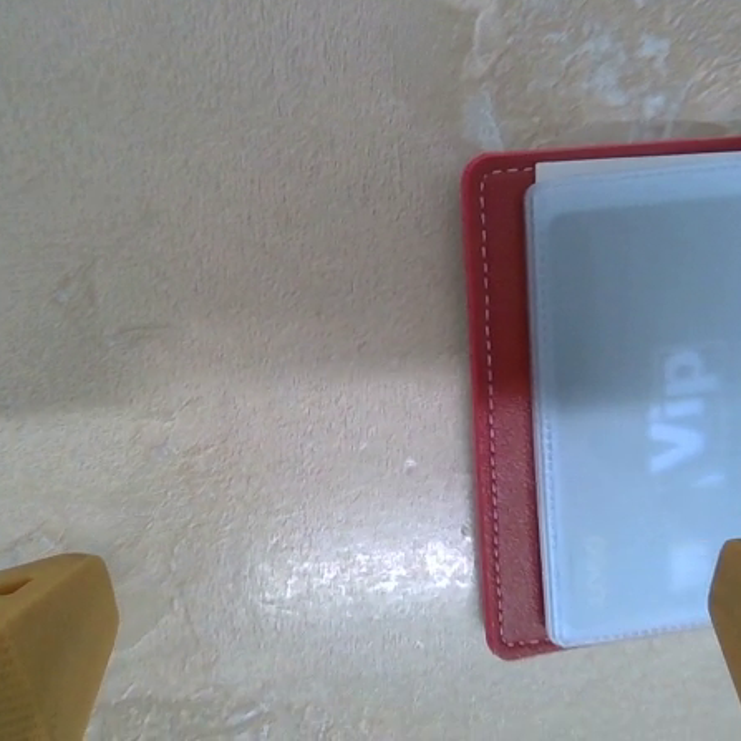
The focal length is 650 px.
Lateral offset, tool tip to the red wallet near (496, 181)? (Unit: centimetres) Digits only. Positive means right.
1.7
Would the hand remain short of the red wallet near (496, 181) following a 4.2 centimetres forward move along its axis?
Yes
